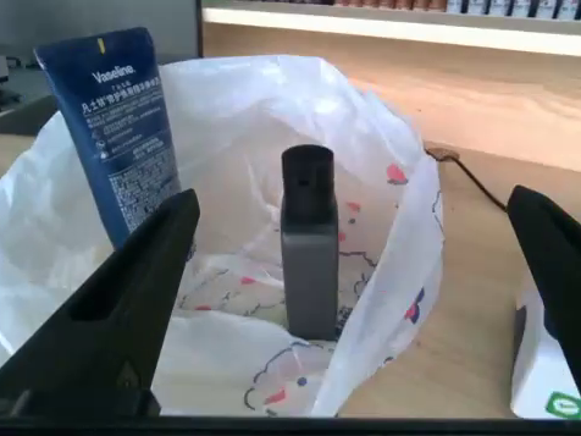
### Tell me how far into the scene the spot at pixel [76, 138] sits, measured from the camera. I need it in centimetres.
26.4 cm

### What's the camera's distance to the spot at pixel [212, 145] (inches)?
15.1 in

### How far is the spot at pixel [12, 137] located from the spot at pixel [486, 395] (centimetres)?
78.7 cm

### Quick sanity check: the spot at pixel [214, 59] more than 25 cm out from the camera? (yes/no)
Yes

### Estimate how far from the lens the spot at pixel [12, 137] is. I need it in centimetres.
70.9 cm

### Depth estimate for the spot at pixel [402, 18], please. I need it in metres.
0.446 m

